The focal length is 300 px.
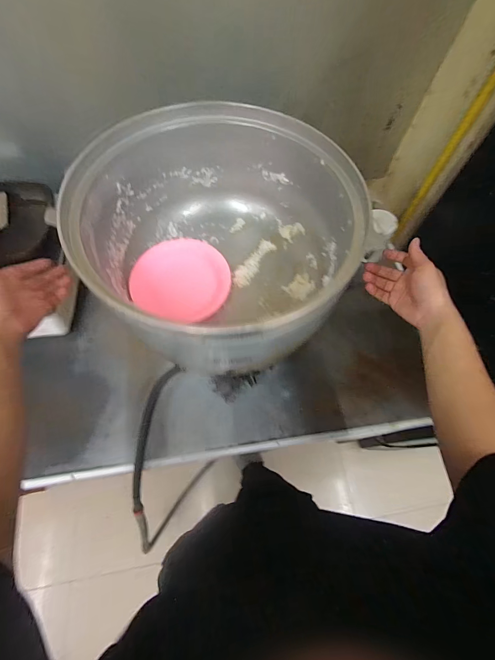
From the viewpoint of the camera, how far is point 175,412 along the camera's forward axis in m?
0.711

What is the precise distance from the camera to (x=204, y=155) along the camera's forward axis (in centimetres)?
62.3

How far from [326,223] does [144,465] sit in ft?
2.065

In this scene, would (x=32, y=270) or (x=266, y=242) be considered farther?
(x=266, y=242)

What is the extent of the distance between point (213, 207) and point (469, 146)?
0.598 metres

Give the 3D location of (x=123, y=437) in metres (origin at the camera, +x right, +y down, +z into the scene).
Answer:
(-0.280, 0.242, 0.708)

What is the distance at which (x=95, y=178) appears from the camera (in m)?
0.495

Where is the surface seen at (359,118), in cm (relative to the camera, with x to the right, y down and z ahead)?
(33.0, -62.6, 83.5)

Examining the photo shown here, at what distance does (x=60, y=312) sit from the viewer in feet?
2.403

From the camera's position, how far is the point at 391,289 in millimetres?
516

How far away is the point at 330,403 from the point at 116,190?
670 millimetres

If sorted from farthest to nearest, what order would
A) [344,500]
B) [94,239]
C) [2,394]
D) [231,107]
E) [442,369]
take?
[344,500]
[231,107]
[94,239]
[442,369]
[2,394]

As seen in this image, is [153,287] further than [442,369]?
Yes

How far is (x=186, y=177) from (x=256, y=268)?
25.0 centimetres

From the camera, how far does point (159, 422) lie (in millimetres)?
680

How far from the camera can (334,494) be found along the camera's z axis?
2.259 feet

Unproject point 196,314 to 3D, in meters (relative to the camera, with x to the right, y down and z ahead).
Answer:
(-0.102, -0.033, 0.611)

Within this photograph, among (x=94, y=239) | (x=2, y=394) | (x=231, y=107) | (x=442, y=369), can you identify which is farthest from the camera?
(x=231, y=107)

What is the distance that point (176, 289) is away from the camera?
608 millimetres

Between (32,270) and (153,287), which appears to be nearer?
(32,270)

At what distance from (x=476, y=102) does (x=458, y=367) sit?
57.7 cm

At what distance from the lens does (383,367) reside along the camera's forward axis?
0.786m

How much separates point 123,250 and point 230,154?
1.006 feet
